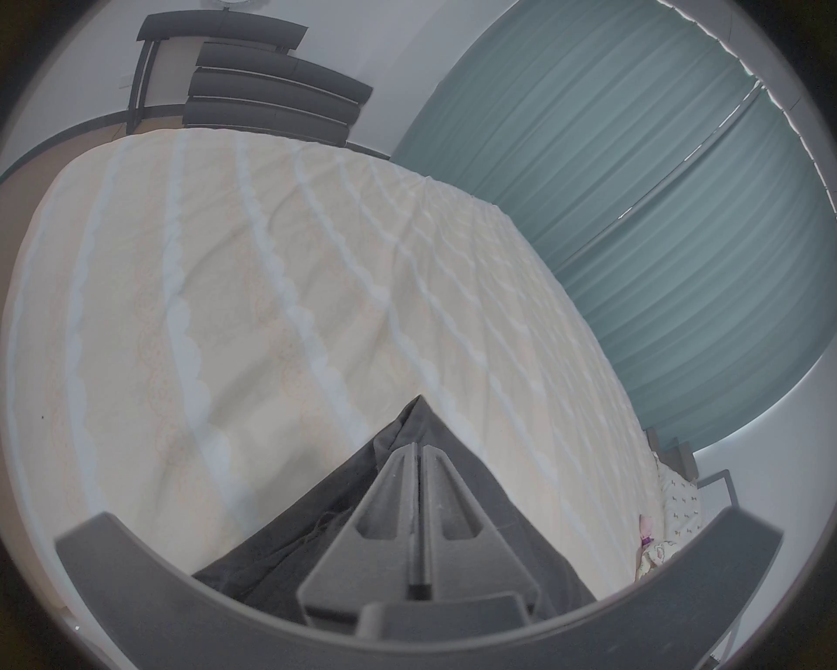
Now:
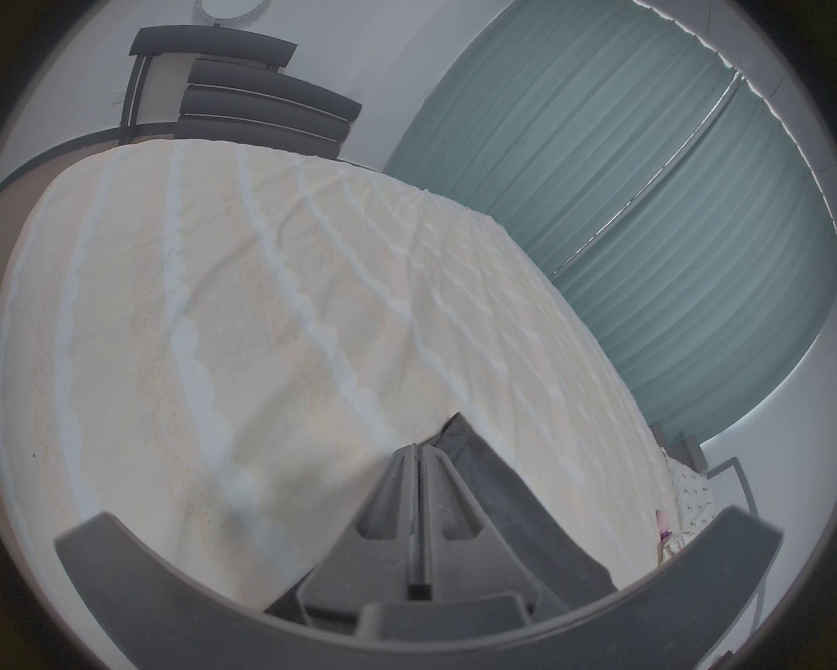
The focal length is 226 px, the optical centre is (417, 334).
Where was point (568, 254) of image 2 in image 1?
[574, 250]
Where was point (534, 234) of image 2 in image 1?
[542, 227]
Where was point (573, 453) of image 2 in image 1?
[549, 449]
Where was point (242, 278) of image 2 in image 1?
[232, 262]
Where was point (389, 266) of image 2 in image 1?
[376, 253]
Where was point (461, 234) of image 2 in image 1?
[460, 223]
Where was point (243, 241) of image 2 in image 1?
[235, 228]
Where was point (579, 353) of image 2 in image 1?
[574, 350]
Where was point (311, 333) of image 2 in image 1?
[290, 314]
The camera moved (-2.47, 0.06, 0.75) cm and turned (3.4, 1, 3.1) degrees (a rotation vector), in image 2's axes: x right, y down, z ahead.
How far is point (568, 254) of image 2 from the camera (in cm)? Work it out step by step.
Match in image 1: (574, 250)
Lens distortion: too large to triangulate
Depth by eye ≈ 118.3 cm
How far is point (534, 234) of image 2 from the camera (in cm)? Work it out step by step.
Match in image 1: (542, 227)
Lens distortion: too large to triangulate
Depth by eye ≈ 128.4 cm
